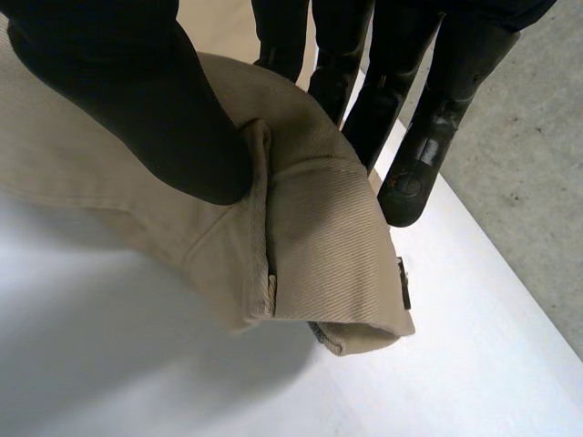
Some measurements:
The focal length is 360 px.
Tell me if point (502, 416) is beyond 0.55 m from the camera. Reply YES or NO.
NO
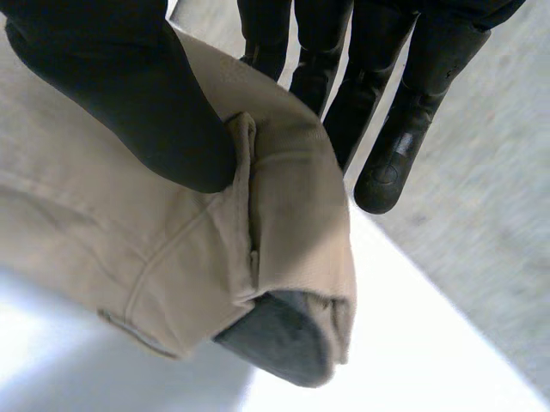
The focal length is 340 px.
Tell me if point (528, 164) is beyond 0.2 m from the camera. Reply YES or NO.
YES
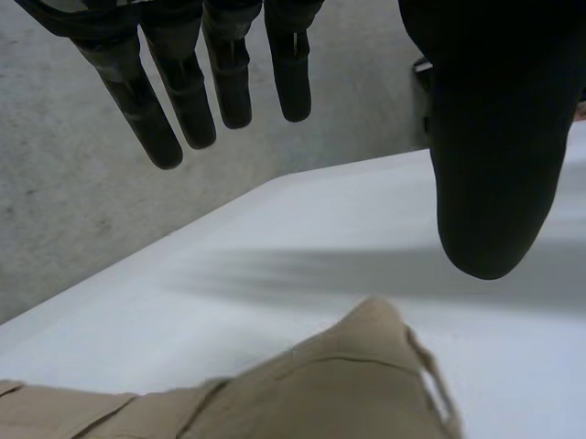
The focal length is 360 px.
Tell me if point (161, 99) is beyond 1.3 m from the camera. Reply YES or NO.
NO
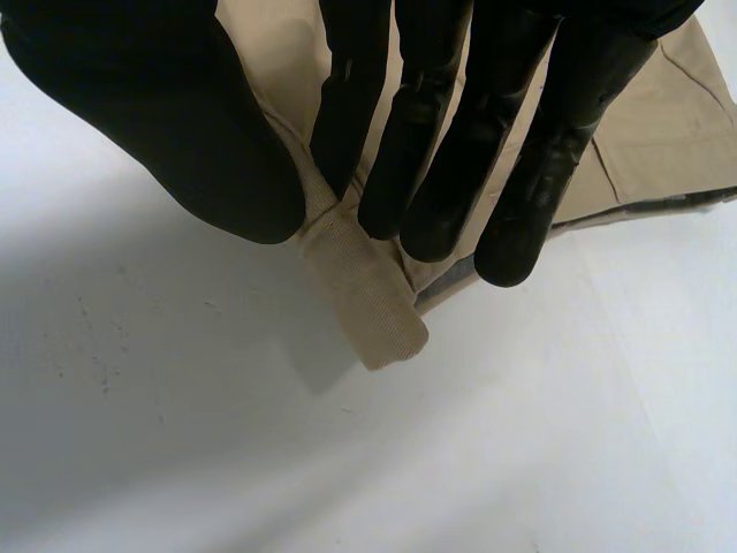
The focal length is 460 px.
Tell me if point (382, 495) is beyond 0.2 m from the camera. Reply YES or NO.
NO
